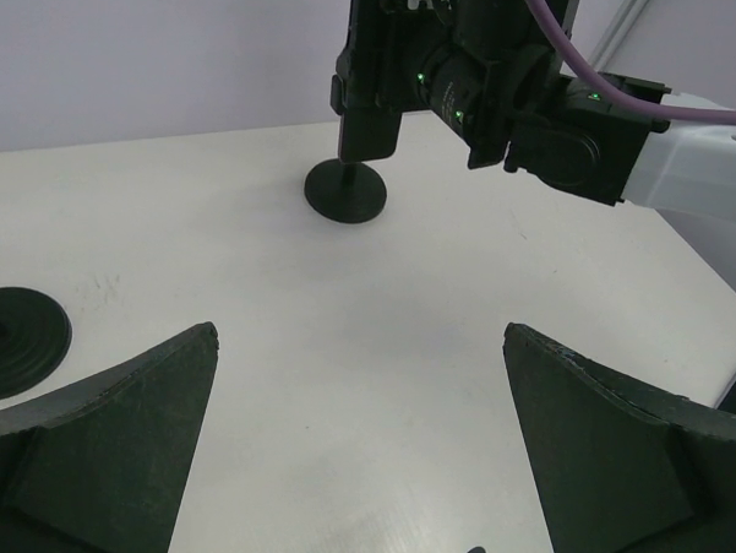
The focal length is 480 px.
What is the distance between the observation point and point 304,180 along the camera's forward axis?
25.81 inches

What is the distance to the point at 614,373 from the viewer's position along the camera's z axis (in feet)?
0.333

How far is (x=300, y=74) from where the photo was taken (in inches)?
26.13

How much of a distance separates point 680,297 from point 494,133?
531 millimetres

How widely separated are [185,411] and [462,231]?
1.903 feet

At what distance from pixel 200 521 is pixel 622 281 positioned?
609 millimetres

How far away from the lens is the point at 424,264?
614 mm

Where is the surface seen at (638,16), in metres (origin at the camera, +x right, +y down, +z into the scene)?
(0.460, -0.441, 0.811)

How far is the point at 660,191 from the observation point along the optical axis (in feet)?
0.943

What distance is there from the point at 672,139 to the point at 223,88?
21.28 inches

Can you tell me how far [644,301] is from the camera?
0.665 m

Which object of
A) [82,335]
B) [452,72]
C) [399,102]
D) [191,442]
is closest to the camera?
[191,442]

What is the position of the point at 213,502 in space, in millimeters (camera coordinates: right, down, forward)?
(-130, 189, 399)

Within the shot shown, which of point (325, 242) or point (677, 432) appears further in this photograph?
point (325, 242)

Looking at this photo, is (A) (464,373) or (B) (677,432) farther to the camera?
(A) (464,373)

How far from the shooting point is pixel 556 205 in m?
0.750

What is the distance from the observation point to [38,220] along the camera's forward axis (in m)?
0.525

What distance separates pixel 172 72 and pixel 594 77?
50.5 cm

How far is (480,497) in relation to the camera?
45.2cm

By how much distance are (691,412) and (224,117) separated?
0.682 meters

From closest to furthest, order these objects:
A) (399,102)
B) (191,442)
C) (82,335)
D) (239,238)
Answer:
(191,442) → (399,102) → (82,335) → (239,238)

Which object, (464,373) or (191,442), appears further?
(464,373)

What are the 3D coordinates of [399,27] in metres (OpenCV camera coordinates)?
(0.024, -0.191, 0.368)
